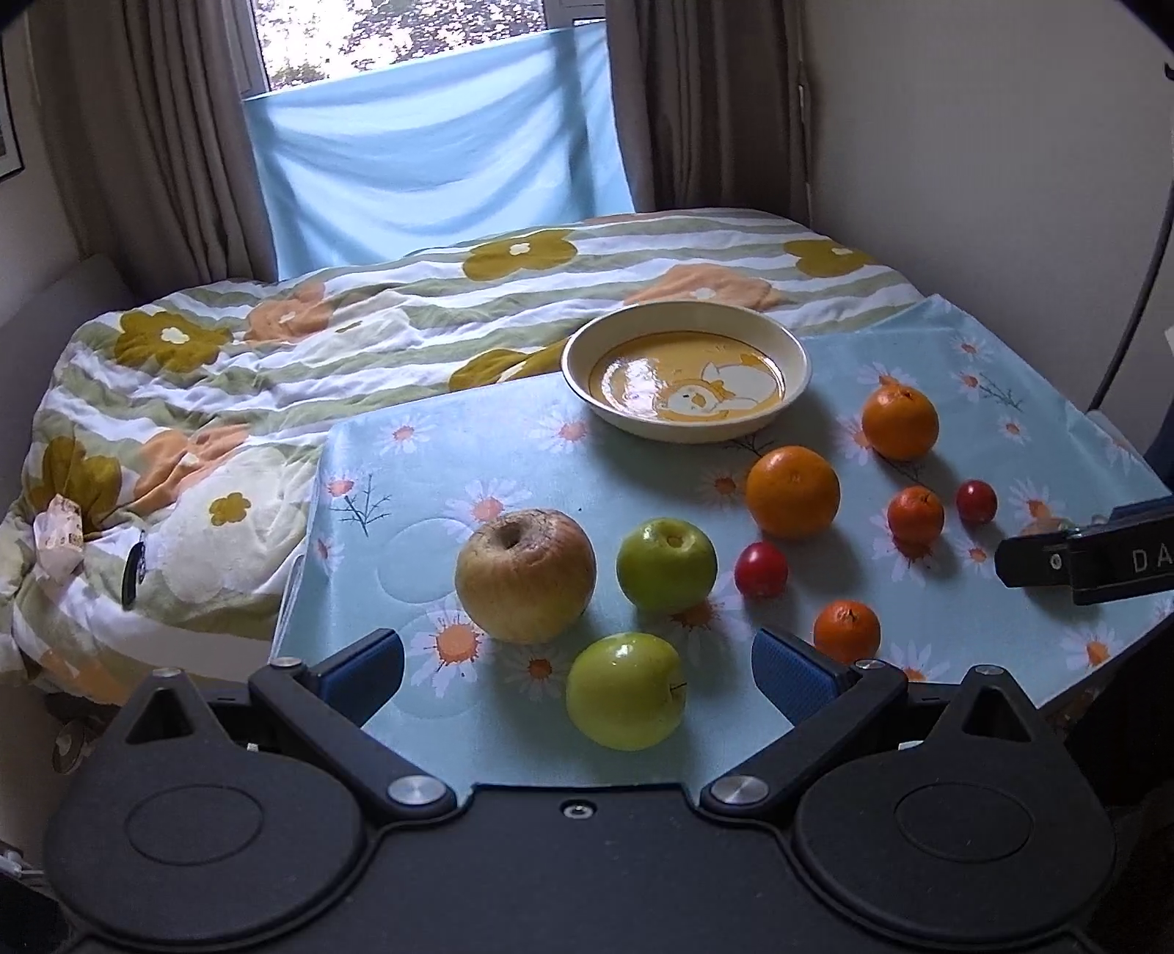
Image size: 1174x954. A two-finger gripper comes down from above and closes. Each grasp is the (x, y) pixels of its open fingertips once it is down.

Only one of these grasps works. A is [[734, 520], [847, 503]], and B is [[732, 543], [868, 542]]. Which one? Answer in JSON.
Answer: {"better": "A", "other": "slips"}

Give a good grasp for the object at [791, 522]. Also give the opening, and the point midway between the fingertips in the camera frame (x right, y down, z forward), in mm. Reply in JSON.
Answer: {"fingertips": [[723, 510], [852, 500]], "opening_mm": 86, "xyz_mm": [132, -3, 322]}

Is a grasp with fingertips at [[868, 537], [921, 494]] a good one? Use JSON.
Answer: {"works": true}

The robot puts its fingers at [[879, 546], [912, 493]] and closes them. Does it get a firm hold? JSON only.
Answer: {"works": true}

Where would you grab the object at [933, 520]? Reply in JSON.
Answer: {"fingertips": [[872, 506], [951, 547]]}

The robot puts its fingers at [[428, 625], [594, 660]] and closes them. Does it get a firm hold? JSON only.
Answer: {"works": false, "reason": "slips"}

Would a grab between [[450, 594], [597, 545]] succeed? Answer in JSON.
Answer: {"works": true}

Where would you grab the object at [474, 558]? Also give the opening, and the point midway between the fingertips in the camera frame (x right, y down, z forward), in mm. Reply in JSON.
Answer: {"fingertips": [[448, 609], [610, 559]], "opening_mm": 90, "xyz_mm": [-26, 40, 285]}

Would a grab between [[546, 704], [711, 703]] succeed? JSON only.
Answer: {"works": true}

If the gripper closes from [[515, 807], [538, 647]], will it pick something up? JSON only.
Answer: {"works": false, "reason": "misses"}

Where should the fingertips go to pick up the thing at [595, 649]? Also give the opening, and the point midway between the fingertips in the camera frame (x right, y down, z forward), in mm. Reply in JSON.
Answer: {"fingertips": [[548, 712], [707, 695]], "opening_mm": 77, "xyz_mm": [23, 93, 248]}

